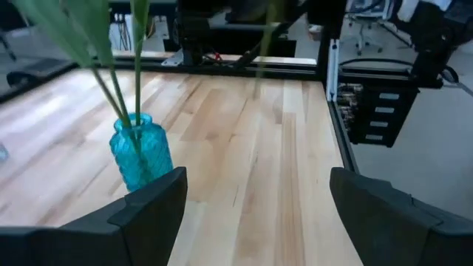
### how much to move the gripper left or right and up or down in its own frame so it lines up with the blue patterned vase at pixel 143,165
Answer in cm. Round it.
11cm left / 5cm down

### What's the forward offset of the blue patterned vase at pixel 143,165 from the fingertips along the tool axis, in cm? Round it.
12cm

